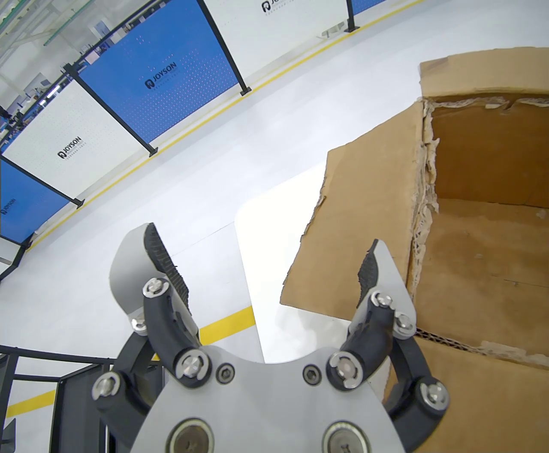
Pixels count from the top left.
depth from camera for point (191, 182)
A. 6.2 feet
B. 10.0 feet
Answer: A. 6.2 feet
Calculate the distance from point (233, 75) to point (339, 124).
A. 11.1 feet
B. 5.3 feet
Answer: B. 5.3 feet
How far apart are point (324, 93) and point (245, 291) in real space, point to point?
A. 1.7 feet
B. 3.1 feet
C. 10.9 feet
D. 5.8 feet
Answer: D. 5.8 feet
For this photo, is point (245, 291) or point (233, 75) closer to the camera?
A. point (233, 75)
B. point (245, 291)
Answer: B. point (245, 291)
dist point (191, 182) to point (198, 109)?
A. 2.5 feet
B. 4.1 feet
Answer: B. 4.1 feet
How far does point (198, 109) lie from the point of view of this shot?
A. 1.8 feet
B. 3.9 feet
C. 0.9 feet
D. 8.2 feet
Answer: D. 8.2 feet
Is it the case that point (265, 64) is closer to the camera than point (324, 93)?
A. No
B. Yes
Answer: A. No
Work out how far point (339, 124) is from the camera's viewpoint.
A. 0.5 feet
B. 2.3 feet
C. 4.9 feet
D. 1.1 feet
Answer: C. 4.9 feet
